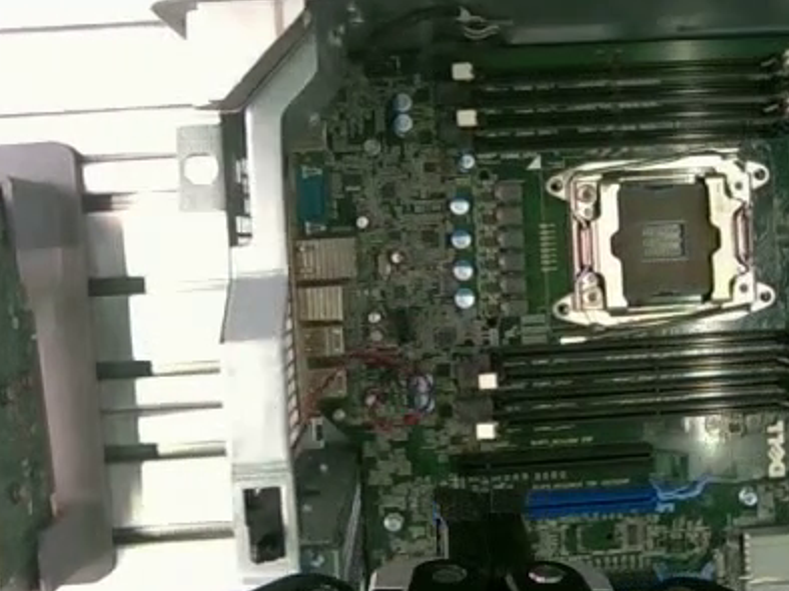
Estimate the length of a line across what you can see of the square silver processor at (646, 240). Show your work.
Actual span ≈ 8.2 cm
Edge pixels: (572, 244), (750, 235)
Apparent span = √((750 − 572)² + (244 − 235)²) = 178 px
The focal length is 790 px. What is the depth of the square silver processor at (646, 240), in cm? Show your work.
Depth = focal length × actual span ÷ apparent span = 790 × 8.2 ÷ 178 = 36.4 cm
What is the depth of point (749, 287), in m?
0.360
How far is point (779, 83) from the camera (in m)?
0.354
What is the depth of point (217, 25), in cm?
20.7
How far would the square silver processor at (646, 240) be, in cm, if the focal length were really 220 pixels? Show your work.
Depth = focal length × actual span ÷ apparent span = 220 × 8.2 ÷ 178 = 10.1 cm
